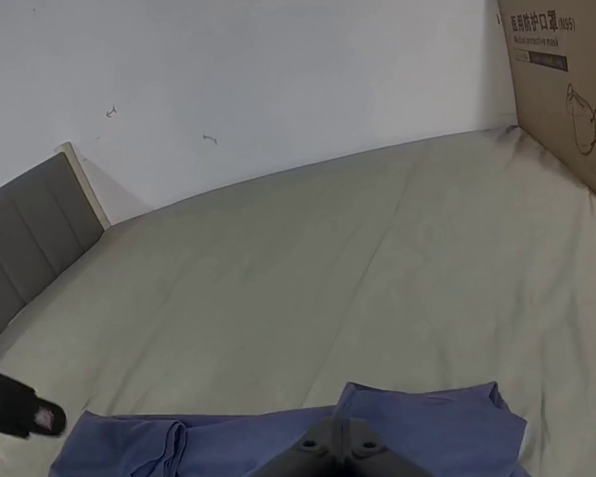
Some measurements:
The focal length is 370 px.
[request] Work out how much farther the spot at x=39, y=181 lies from the camera than the spot at x=518, y=254 does.
Options: 69 cm | 119 cm
[reply] 69 cm
[request] Which one's further back, the spot at x=109, y=296 or the spot at x=362, y=385?
Options: the spot at x=362, y=385 | the spot at x=109, y=296
[reply] the spot at x=109, y=296
[request] how far is the spot at x=109, y=296 from the spot at x=244, y=351 in real life
Options: 47 cm | 92 cm
[reply] 47 cm
[request] How far away does the spot at x=149, y=145 sit from the point where this was shot?
Options: 122 cm | 441 cm | 838 cm | 232 cm
[reply] 122 cm
[request] So how far is the spot at x=503, y=254 from the spot at x=362, y=385?
Options: 27 cm | 53 cm
[reply] 27 cm
[request] distance camera the spot at x=503, y=254
Options: 23 cm | 44 cm
[reply] 44 cm
